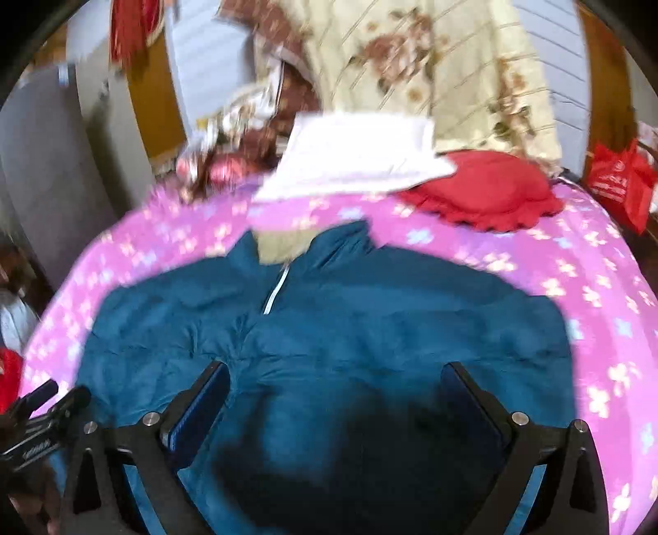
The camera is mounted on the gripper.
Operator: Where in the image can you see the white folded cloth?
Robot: (354, 161)
